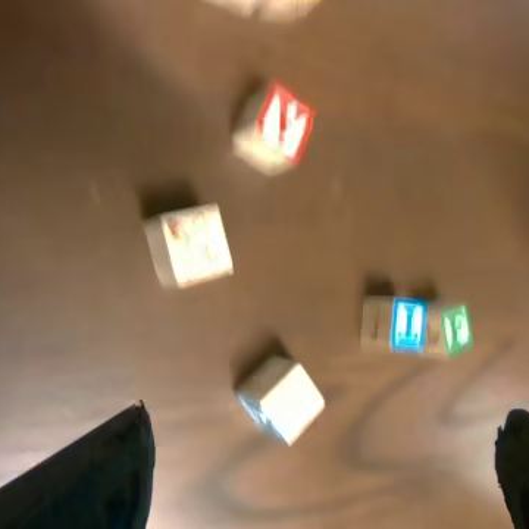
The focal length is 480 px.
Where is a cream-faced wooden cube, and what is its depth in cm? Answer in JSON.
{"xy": [191, 254], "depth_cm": 22.4}
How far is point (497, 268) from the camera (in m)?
0.413
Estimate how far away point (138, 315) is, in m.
0.238
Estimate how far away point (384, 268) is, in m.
0.335
